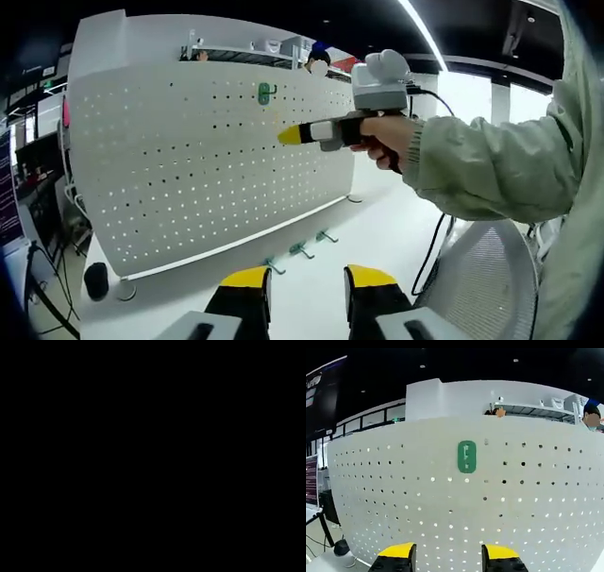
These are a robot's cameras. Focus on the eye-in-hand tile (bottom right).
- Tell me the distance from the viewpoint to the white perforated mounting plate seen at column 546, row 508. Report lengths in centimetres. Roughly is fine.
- Its depth is about 17 cm.
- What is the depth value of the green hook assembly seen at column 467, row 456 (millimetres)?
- 191 mm.
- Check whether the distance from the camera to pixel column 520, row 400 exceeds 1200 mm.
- yes
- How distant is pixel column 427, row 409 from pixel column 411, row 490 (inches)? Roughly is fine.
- ~104 in
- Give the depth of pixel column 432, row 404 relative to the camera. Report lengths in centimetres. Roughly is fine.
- 258 cm.
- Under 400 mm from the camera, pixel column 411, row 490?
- yes
